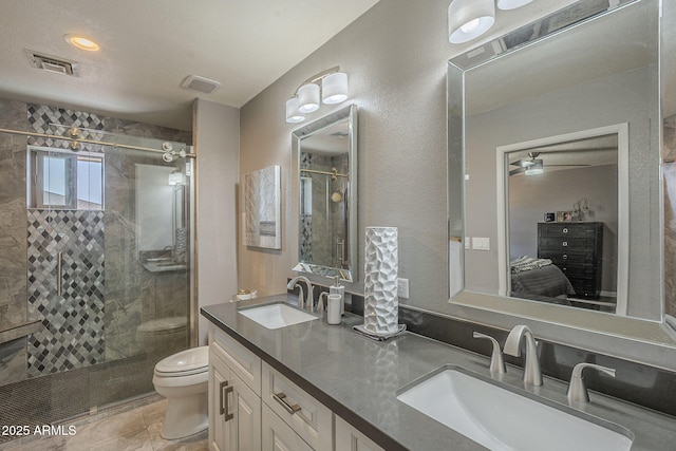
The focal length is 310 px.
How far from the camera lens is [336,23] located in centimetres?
170

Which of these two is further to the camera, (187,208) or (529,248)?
(187,208)

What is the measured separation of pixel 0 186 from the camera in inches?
103

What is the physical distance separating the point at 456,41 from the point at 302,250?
1424 millimetres

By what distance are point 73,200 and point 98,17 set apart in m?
1.47

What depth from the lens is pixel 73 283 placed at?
2.56m

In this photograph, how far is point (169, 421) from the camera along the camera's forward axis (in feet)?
6.61

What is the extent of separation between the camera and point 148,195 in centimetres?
258

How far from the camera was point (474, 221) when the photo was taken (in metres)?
1.17

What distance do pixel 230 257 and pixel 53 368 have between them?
1.83 meters

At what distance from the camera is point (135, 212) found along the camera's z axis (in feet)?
8.31

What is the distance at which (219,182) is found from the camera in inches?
111

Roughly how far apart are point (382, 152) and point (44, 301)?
10.7 ft

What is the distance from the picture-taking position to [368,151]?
5.26 ft

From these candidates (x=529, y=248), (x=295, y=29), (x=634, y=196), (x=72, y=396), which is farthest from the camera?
(x=72, y=396)

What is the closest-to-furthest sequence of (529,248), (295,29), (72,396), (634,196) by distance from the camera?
(634,196), (529,248), (295,29), (72,396)

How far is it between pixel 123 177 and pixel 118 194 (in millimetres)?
139

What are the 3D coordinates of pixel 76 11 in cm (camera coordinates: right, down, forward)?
(-133, -109, 158)

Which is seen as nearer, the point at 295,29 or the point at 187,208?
the point at 295,29

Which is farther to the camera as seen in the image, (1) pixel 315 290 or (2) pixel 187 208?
(2) pixel 187 208

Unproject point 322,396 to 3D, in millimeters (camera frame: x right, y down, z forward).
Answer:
(-43, 478, 864)

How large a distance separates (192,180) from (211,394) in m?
1.77

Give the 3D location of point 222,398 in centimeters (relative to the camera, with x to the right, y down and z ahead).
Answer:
(-58, 87, 156)
